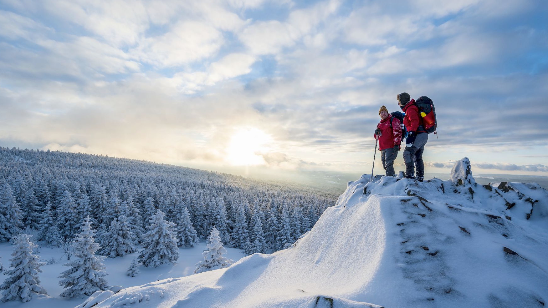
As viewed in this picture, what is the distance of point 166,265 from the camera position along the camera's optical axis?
28.2 meters

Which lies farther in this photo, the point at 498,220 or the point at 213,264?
the point at 213,264

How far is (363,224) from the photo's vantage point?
456 centimetres

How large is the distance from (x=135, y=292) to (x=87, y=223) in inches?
781

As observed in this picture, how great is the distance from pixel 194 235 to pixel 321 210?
33.5 meters

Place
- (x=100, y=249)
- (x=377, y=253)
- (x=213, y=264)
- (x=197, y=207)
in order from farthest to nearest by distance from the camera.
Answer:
(x=197, y=207) > (x=100, y=249) > (x=213, y=264) > (x=377, y=253)

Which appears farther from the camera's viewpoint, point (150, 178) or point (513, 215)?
point (150, 178)

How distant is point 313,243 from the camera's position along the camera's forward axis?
548cm

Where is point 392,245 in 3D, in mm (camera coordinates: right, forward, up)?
(2038, 3675, -1573)

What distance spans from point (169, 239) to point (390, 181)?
28.4m

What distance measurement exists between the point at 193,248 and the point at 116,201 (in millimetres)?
15416

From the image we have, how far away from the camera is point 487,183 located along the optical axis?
21.8 feet

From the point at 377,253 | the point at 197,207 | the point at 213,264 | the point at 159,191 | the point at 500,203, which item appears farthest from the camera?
the point at 159,191

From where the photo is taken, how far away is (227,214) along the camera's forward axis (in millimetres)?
49664

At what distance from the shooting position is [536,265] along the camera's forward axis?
9.59 feet

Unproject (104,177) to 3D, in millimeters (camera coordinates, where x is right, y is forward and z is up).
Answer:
(-52297, 69483, -7462)

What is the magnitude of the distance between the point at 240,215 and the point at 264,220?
270 inches

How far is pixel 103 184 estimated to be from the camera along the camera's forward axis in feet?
190

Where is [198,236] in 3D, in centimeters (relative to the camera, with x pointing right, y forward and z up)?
(-1557, 4595, -1715)

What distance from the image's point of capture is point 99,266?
65.5 feet

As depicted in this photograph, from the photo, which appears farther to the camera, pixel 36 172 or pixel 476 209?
pixel 36 172

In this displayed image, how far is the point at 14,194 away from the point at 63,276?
1560 inches

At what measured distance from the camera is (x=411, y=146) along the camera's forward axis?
7.07 meters
